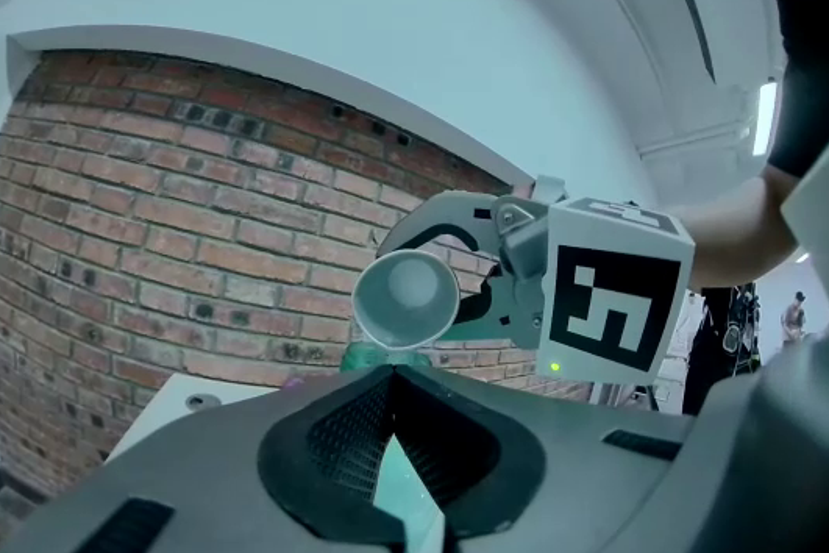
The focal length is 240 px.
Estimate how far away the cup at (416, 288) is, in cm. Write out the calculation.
Real span ≈ 7.7 cm
Edges: (369, 336), (442, 263)
Span in pixels = √((442 − 369)² + (336 − 263)²) = 103 px
Depth = focal length × real span / span in pixels = 240 × 7.7 / 103 = 17.9 cm
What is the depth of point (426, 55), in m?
0.500
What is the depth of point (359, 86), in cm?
44.0
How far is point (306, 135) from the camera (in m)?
0.509
